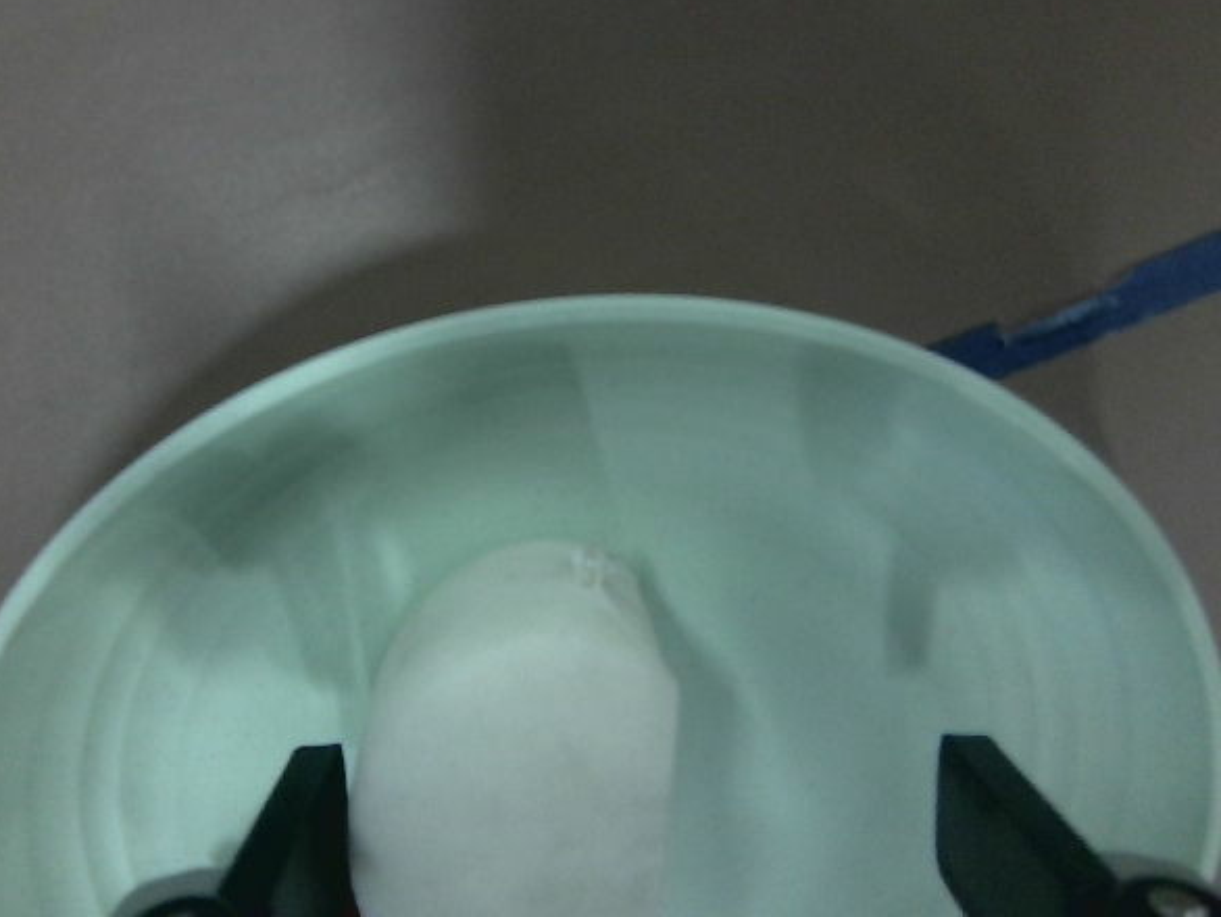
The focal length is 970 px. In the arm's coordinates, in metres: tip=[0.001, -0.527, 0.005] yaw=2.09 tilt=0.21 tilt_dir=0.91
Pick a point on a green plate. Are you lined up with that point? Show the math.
Green plate: pixel (884, 561)
Going straight down, the gripper lands at: (627, 733)
Offset right in the image ≈ 0.042 m
Offset up in the image ≈ 0.033 m
Image right, in the arm's axes = (cos(yaw), sin(yaw)) = (cos(2.09), sin(2.09)) = (-0.496, 0.868)
Image up, in the arm's axes = (-sin(yaw), cos(yaw)) = (-0.868, -0.496)
Move = offset right * image right + offset up * image up = 0.042 * (-0.496, 0.868) + 0.033 * (-0.868, -0.496) = (-0.049, 0.020) m
New position = tip + move = (0.001, -0.527) + (-0.049, 0.020) = (-0.048, -0.507) m
Length of the move = sqrt((-0.049)^2 + 0.020^2) = 0.053 m
Lined up (within 0.02 m)? 0.053 >= 0.02, so no
